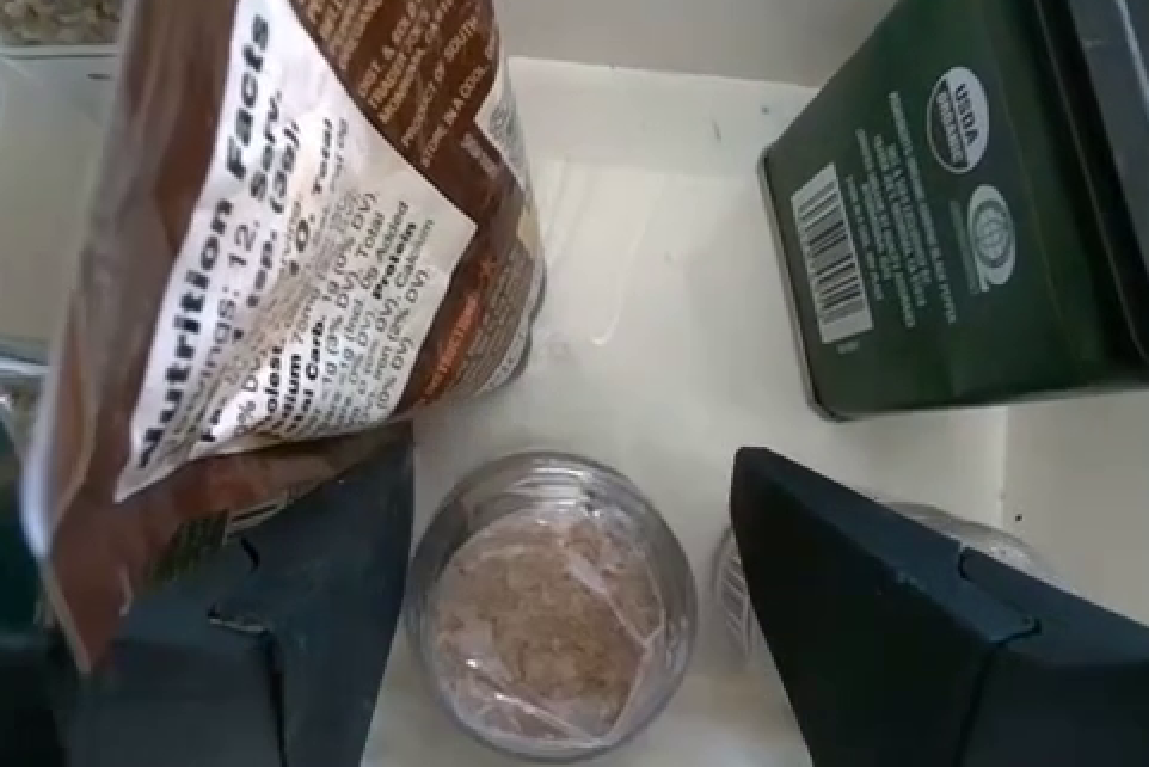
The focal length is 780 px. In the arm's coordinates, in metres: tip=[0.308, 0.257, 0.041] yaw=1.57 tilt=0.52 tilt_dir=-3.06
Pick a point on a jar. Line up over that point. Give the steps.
Jar: pixel (550, 600)
Spot straight below the gripper: (570, 479)
Gap right in the image ≈ -0.003 m
Gap up in the image ≈ -0.015 m
Image right, in the arm's axes = (cos(yaw), sin(yaw)) = (cos(1.57), sin(1.57)) = (0.001, 1.000)
Image up, in the arm's axes = (-sin(yaw), cos(yaw)) = (-1.000, 0.001)
Move = gap right × image right + gap up × image up = -0.003 × (0.001, 1.000) + (-0.015) × (-1.000, 0.001) = (0.015, -0.003) m
Target = tip + move = (0.308, 0.257) + (0.015, -0.003) = (0.323, 0.254) m
Length of the move = √(0.015² + (-0.003)²) = 0.015 m
Already lined up (within 0.02 m)? 0.015 < 0.02, so yes
